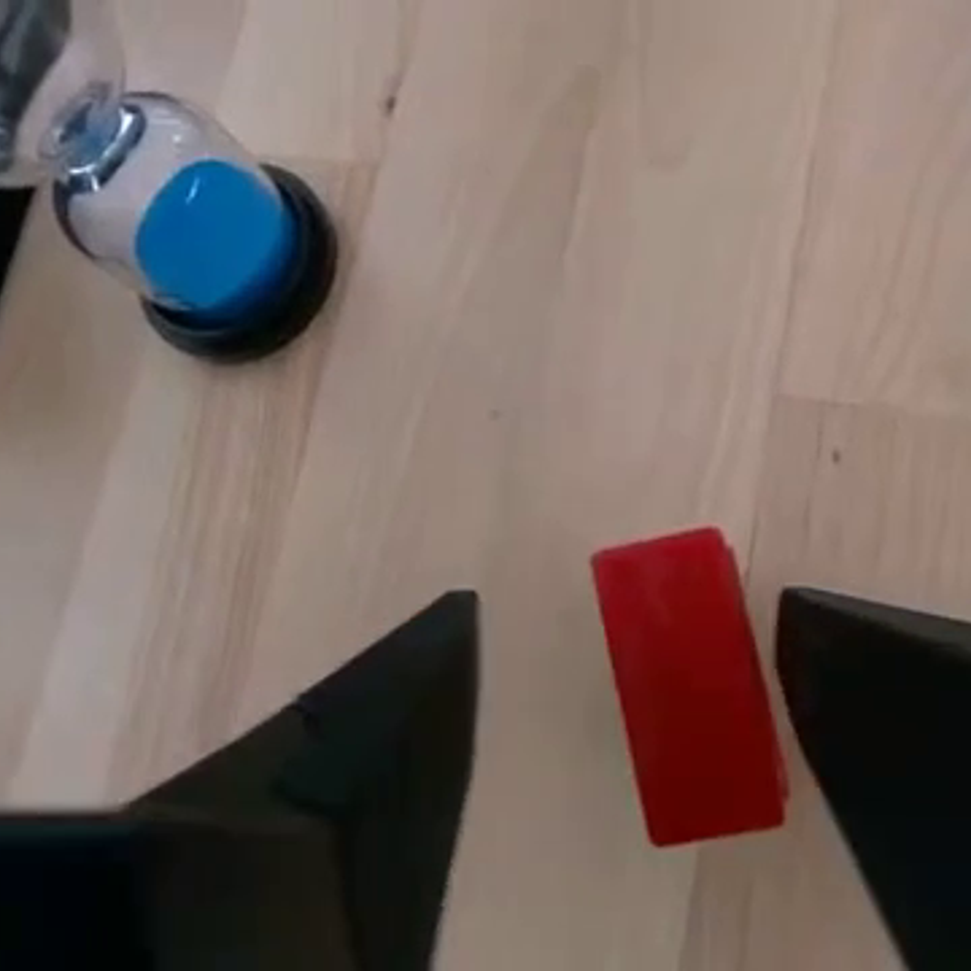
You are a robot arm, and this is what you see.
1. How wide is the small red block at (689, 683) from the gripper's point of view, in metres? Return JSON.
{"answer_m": 0.017}
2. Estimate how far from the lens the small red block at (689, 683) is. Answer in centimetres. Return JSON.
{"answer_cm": 10.1}
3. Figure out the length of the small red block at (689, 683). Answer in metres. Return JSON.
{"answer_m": 0.034}
